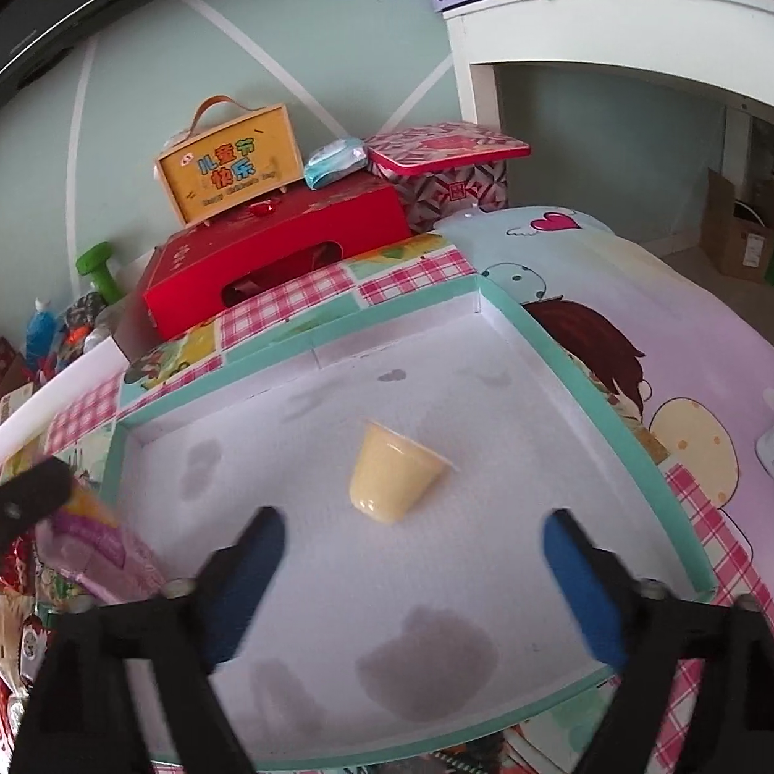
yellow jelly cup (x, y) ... (392, 473)
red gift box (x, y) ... (280, 255)
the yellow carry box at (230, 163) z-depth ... 42 cm
